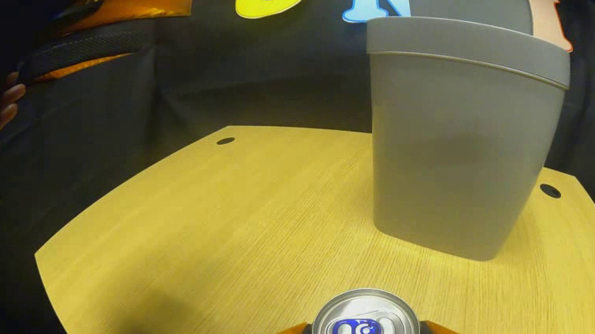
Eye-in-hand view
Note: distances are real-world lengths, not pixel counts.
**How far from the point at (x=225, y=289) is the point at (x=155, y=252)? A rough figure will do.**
17 cm

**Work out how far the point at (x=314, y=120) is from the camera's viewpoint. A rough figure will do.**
72 cm

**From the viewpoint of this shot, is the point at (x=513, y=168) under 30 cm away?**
yes

